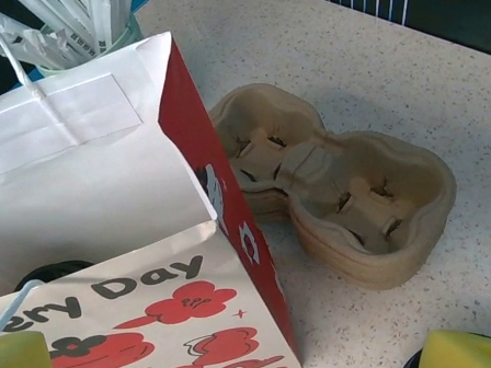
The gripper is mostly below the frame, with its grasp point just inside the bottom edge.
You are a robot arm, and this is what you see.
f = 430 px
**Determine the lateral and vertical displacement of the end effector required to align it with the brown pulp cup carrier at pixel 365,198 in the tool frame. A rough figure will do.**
right by 11 centimetres, then down by 9 centimetres

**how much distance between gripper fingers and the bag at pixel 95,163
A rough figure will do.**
approx. 19 centimetres

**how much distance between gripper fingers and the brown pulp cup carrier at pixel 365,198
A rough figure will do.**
approx. 29 centimetres

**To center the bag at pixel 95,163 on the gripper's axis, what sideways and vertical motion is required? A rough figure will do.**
left by 8 centimetres, then down by 3 centimetres

